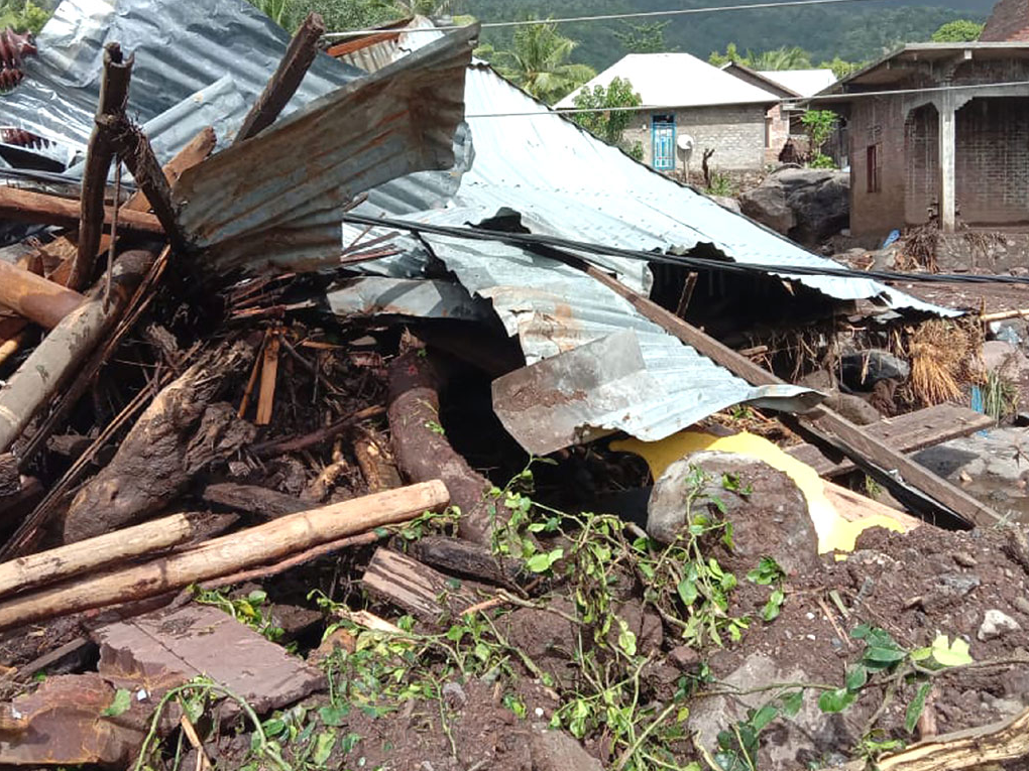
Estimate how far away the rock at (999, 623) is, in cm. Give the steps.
Opposite edges: (979, 627), (1020, 627)
Actual span ≈ 15.1 cm
Apparent span = 1020 − 979 = 41 px
Focal length ≈ 850 px
Distance = focal length × actual span ÷ apparent span = 850 × 15.1 ÷ 41 = 313.0 cm
